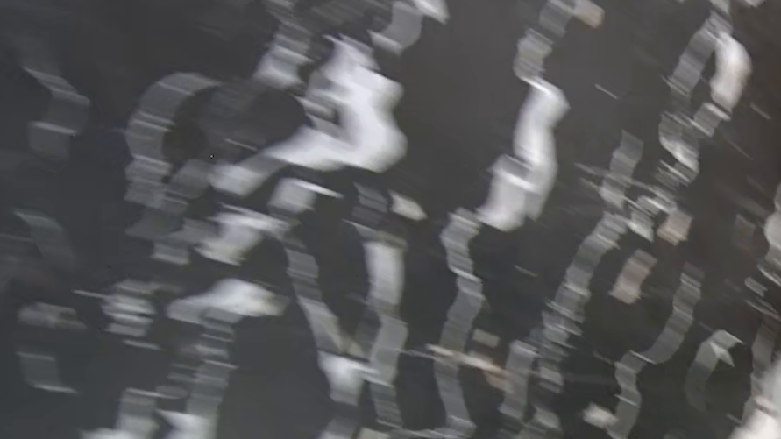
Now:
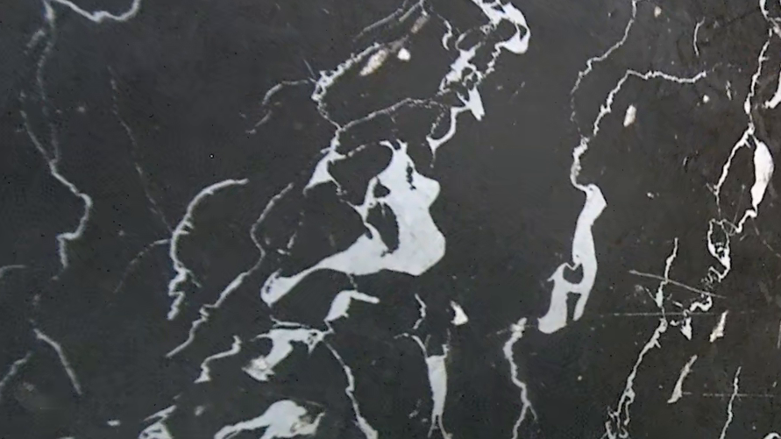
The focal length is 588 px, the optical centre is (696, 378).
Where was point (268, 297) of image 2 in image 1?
[218, 183]
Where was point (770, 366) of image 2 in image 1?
[722, 264]
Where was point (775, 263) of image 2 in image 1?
[739, 162]
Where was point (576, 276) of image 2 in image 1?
[517, 168]
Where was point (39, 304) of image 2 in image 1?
[19, 185]
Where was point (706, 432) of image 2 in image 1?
[652, 328]
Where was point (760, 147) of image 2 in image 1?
[728, 41]
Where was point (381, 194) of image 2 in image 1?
[323, 87]
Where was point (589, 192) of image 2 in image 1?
[533, 84]
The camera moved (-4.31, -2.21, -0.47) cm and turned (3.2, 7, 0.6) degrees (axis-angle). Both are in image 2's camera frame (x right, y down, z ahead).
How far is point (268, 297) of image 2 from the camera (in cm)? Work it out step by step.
Match in image 1: (218, 183)
Lens distortion: small, but non-square pixels can throw off triangulation
Depth ≈ 16.1 cm
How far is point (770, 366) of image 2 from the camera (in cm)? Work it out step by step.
Match in image 1: (722, 264)
Lens distortion: small
Without the rotation = (722, 264) rotated by (-3.2, -7, -0.6) degrees = (649, 298)
Disparity in x = 649 − 770 = -121 px
Pixels from centre = 649 − 696 = -47 px
Depth = (focal length × move right − pixels from centre × move ahead) / disparity = (588 × (-4.31) − (-47) × (-0.47)) / (-121) = (-2534.28 − 22.09) / (-121) = -2556.37 / (-121) = 21.1 cm
